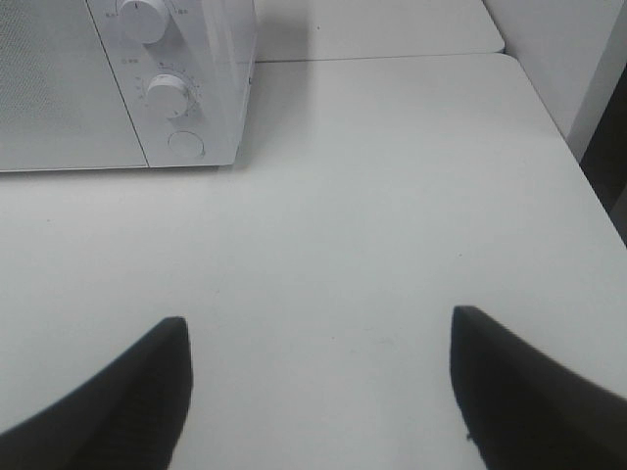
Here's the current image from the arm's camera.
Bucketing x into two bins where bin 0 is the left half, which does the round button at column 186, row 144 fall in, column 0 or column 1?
column 0
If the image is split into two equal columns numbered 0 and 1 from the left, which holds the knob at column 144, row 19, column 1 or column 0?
column 0
